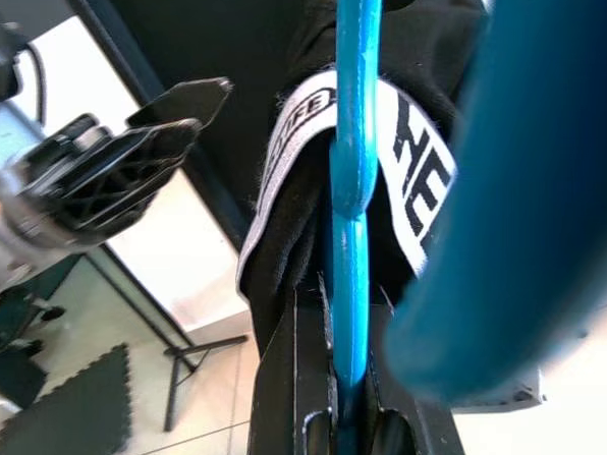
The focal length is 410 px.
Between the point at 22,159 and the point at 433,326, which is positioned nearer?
the point at 433,326

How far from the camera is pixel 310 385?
6.6 centimetres

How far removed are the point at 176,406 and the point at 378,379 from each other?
1263mm

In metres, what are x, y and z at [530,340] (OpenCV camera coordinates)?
(0.031, 0.015, 0.056)

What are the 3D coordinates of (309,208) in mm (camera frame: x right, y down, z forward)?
(1, -5, 100)

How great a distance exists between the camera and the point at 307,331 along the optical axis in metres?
0.076

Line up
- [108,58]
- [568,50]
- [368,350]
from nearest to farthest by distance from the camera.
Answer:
1. [568,50]
2. [368,350]
3. [108,58]

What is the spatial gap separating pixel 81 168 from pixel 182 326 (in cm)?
116.5

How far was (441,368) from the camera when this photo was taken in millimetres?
63

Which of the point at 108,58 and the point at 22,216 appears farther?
the point at 108,58

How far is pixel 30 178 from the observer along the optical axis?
0.631 feet

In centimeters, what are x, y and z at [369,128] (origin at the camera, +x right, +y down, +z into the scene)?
(1.0, -1.5, 6.4)

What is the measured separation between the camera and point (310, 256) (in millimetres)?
101

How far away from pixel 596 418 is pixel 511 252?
36.49 inches

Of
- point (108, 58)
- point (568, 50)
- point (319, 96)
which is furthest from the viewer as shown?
point (108, 58)

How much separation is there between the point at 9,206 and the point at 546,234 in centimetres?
22.3

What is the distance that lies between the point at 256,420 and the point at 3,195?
0.188 m

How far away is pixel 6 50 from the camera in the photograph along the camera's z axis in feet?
0.639

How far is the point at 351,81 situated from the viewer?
0.061m

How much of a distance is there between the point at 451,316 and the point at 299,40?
0.459 feet

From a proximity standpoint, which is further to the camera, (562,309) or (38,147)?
(38,147)

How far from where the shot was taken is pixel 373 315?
7.7cm

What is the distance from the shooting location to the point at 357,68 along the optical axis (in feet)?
0.200
